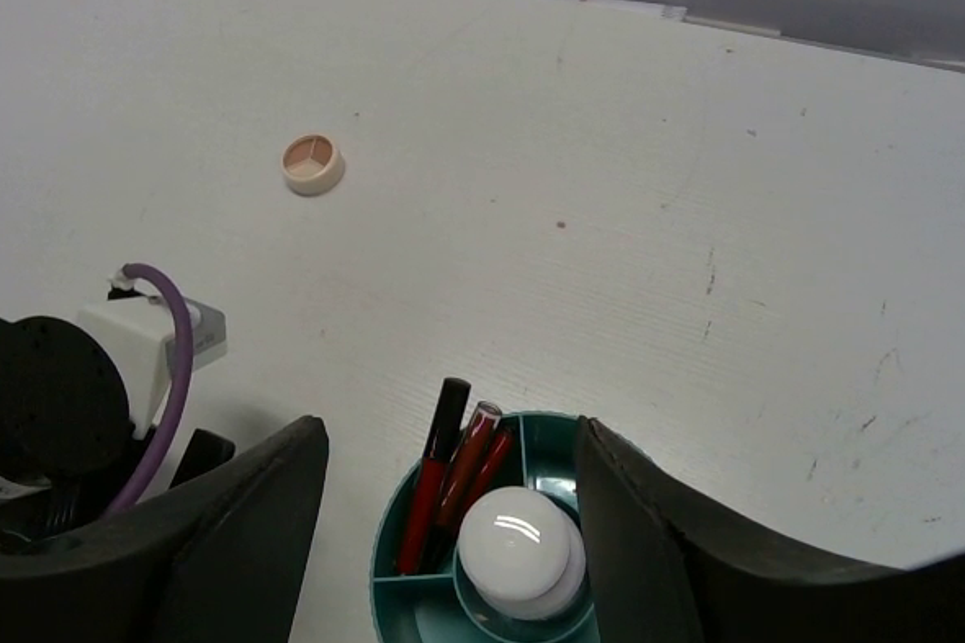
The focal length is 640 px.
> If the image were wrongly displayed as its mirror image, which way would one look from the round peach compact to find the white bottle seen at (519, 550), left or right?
left
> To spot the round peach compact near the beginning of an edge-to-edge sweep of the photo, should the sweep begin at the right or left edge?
left
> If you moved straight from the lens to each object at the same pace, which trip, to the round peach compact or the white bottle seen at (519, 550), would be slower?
the round peach compact
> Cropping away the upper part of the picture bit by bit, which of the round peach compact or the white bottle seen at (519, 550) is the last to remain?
the white bottle
